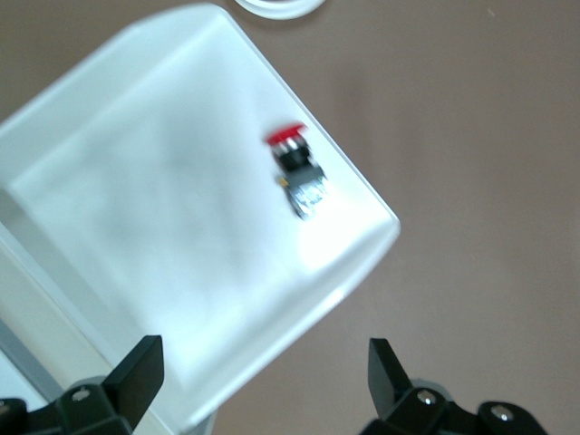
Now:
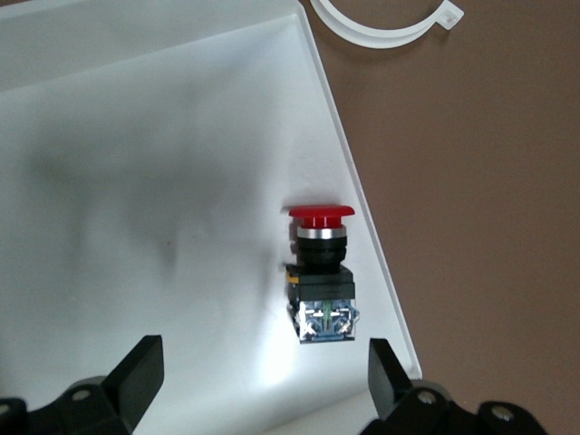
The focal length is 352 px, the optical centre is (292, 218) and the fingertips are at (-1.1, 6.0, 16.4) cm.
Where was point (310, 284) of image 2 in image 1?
[293, 179]
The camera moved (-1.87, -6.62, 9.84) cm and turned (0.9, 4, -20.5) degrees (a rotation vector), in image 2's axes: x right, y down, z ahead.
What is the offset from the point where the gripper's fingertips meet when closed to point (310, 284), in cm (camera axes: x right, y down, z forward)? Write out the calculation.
Same point in image 1: (293, 179)
Lens distortion: small
Corrected for the turn = (293, 179) rotated by (-0.9, -4, 20.5) degrees = (282, 183)
Parallax in y = 183 - 284 = -101 px
Pixels from centre = 183 - 218 = -35 px
Depth = (focal length * move down - pixels from centre * move ahead) / parallax = (352 * (-6.62) - (-35) * 9.84) / (-101) = (-2330.24 - (-344.4)) / (-101) = -1985.84 / (-101) = 19.7 cm
Right of the camera = (x - centre x) * depth / focal length = (310 - 292) * 19.7 / 352 = 1.0 cm
Down from the camera = (y - centre y) * depth / focal length = (284 - 218) * 19.7 / 352 = 3.7 cm
Offset = (right, down, depth) - fingertips = (1.0, 3.7, 19.7) - (-1.1, 6.0, 16.4) = (2.1, -2.3, 3.3) cm
Between the fingers? no
